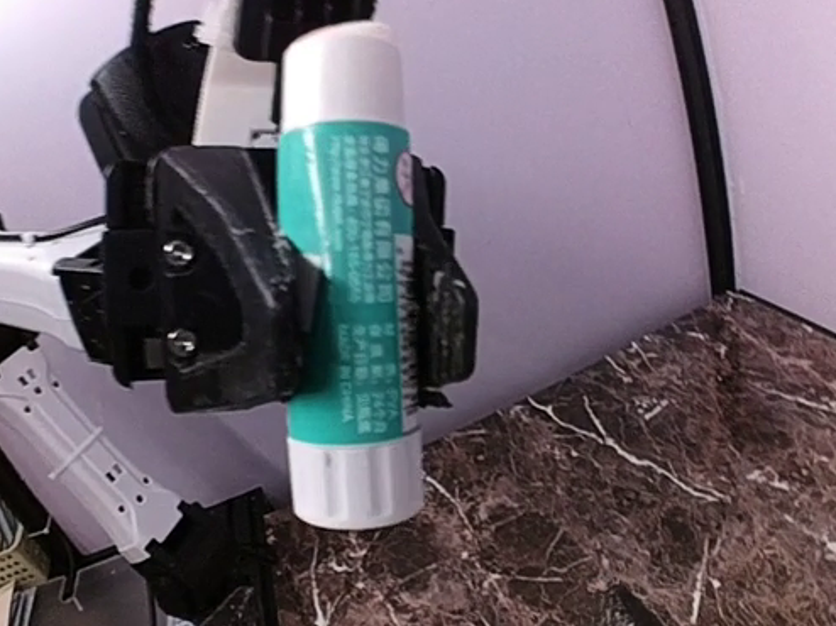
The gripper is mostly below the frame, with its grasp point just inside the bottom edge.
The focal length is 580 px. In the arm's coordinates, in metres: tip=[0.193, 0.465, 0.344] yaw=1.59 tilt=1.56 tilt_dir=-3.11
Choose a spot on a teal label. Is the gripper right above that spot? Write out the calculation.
Teal label: pixel (344, 170)
Going straight down, the gripper lands: below the picture
Offset right in the picture ≈ 0.007 m
Offset up in the picture ≈ 0.029 m
Picture right, in the arm's axes = (cos(yaw), sin(yaw)) = (cos(1.59), sin(1.59)) = (-0.019, 1.000)
Picture up, in the arm's axes = (-sin(yaw), cos(yaw)) = (-1.000, -0.019)
Move = offset right × picture right + offset up × picture up = 0.007 × (-0.019, 1.000) + 0.029 × (-1.000, -0.019) = (-0.029, 0.006) m
Goal = tip + move = (0.193, 0.465) + (-0.029, 0.006) = (0.164, 0.471) m
Distance to move = √((-0.029)² + 0.006²) = 0.030 m
Lined up (within 0.02 m)? 0.030 ≥ 0.02, so no
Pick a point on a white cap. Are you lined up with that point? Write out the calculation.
White cap: pixel (344, 68)
Going straight down, the gripper lands: below the picture
Offset right in the picture ≈ 0.010 m
Offset up in the picture ≈ 0.037 m
Picture right, in the arm's axes = (cos(yaw), sin(yaw)) = (cos(1.59), sin(1.59)) = (-0.019, 1.000)
Picture up, in the arm's axes = (-sin(yaw), cos(yaw)) = (-1.000, -0.019)
Move = offset right × picture right + offset up × picture up = 0.010 × (-0.019, 1.000) + 0.037 × (-1.000, -0.019) = (-0.037, 0.009) m
Goal = tip + move = (0.193, 0.465) + (-0.037, 0.009) = (0.156, 0.474) m
Distance to move = √((-0.037)² + 0.009²) = 0.038 m
Lined up (within 0.02 m)? 0.038 ≥ 0.02, so no
